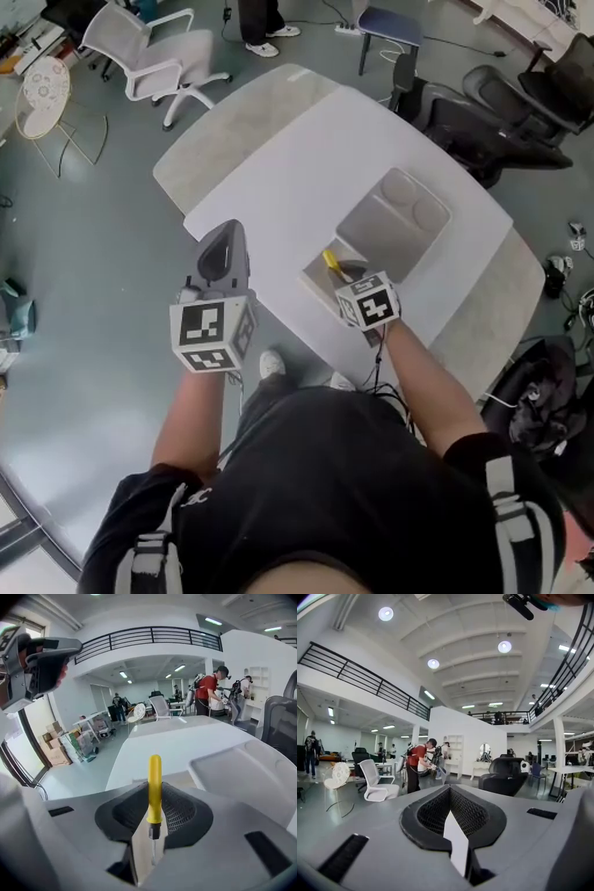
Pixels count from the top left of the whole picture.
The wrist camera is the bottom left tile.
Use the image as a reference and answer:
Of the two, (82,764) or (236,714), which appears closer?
(236,714)

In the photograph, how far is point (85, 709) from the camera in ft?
10.650

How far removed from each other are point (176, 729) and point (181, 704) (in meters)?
3.036

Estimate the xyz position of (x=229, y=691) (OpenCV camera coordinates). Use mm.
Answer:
(2803, -1803, 2070)

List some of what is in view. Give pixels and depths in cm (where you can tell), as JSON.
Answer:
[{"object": "screwdriver", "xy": [155, 788], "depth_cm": 11.8}, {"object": "grip", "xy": [154, 829]}, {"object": "container", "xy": [249, 774]}]

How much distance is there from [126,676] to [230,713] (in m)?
5.119

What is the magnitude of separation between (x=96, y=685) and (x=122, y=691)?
2053 millimetres

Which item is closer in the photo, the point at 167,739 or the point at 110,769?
the point at 167,739

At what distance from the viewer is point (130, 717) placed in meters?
2.098

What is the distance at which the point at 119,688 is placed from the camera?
5.792 meters

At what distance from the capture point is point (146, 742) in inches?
17.42

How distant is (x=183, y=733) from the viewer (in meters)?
0.458

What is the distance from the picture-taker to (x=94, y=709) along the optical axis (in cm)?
396.2

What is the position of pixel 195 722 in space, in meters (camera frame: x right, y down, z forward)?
(0.345, -0.152, 0.579)

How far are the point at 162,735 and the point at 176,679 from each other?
285.89 inches

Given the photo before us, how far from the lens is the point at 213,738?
14.18 inches

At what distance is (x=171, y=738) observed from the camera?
17.18 inches

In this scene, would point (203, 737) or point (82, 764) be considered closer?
point (203, 737)
